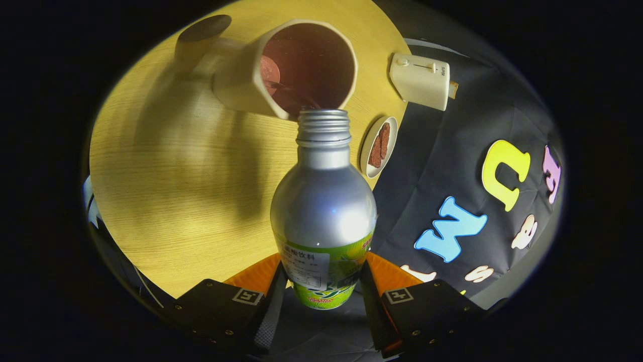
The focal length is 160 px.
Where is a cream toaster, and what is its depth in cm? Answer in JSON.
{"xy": [421, 80], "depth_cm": 26.0}
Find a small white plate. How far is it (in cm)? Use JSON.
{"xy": [379, 146], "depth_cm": 44.8}
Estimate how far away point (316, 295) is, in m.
0.107
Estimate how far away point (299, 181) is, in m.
0.081
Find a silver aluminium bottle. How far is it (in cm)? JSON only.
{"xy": [324, 201], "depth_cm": 7.6}
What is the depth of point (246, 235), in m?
0.273
